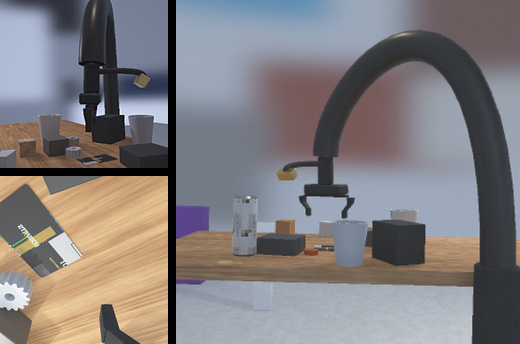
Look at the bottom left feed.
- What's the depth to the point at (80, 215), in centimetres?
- 18.4cm
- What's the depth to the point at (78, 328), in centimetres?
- 27.8cm
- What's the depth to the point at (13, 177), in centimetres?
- 16.6cm
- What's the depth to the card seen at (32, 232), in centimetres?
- 19.3cm
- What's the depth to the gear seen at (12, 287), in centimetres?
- 20.9cm
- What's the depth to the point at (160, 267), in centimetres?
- 21.8cm
